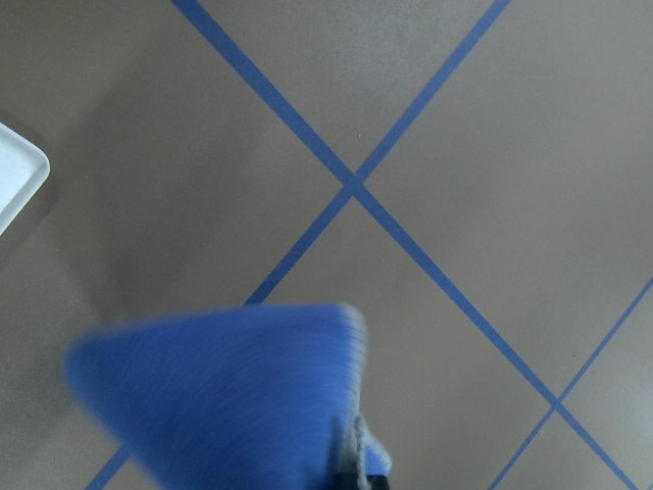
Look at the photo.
Quick one: depth of point (419, 246)? A rough figure will do.
Answer:
roughly 368 mm
Locate the towel with one point.
Answer:
(225, 399)
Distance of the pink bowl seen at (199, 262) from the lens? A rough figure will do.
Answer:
I can't find the pink bowl in this picture.
